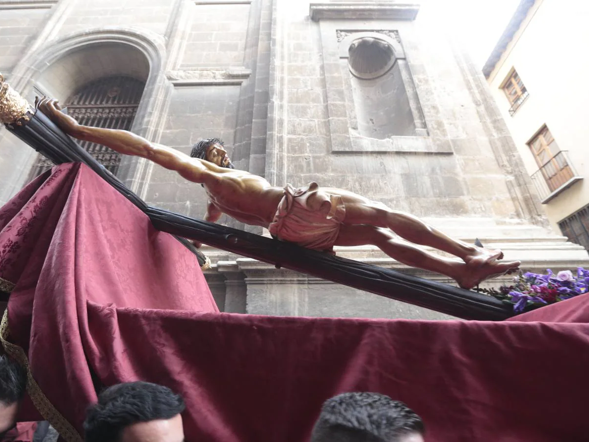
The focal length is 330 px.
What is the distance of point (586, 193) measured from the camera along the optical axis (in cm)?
995

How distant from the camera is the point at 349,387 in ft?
3.70

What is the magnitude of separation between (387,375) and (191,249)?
2.02m

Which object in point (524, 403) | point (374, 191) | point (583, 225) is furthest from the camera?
point (583, 225)

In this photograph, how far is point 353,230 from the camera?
2.13 meters

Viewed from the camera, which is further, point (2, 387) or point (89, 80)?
point (89, 80)

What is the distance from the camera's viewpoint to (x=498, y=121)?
5.23m

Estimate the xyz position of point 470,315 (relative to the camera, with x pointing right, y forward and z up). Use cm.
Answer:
(92, 173, -49)

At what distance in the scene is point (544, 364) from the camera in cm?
107

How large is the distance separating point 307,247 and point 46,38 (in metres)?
8.06

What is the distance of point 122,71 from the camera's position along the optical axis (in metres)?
7.03

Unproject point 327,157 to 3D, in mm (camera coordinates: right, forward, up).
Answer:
(475, 4825, 933)

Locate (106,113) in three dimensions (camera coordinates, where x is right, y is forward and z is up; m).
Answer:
(-3.65, 6.29, 2.08)

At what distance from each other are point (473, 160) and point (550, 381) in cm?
444

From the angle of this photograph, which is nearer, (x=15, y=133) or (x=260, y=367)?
(x=260, y=367)

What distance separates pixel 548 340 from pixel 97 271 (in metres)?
1.88

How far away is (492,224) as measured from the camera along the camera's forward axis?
13.7ft

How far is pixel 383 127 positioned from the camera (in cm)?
587

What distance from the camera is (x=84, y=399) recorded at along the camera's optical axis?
1.11 m

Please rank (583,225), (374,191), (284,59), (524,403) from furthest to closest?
(583,225) → (284,59) → (374,191) → (524,403)

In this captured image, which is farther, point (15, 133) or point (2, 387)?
point (15, 133)

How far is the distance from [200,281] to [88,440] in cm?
182

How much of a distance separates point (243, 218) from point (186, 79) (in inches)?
190
